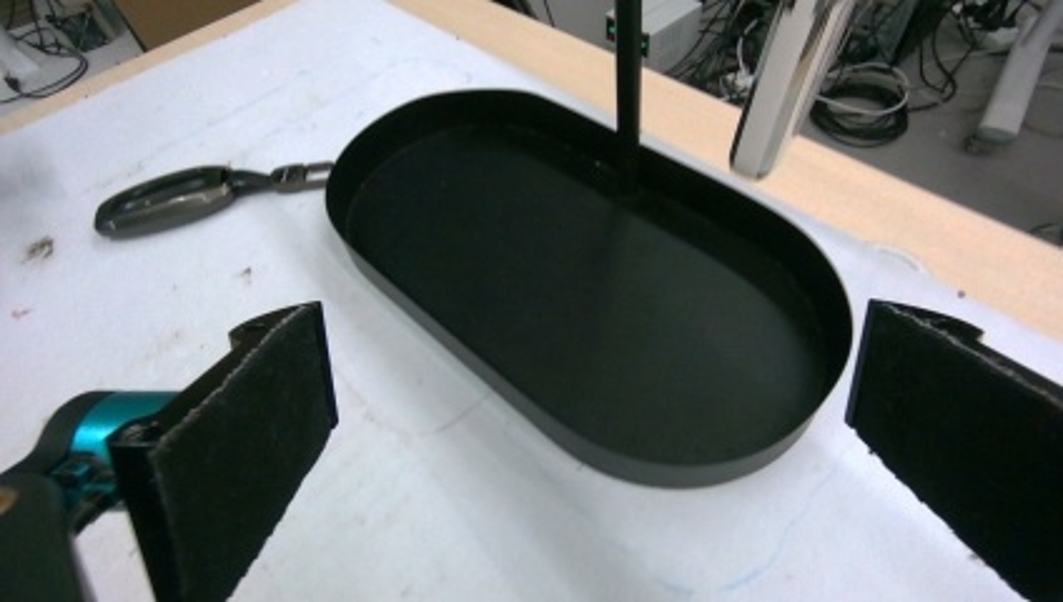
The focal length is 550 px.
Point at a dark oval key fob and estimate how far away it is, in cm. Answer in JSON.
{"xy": [169, 199], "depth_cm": 34.1}
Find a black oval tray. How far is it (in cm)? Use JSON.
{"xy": [778, 445], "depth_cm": 20.3}
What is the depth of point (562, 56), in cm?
46.1
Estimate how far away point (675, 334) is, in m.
0.263
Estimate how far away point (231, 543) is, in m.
0.066
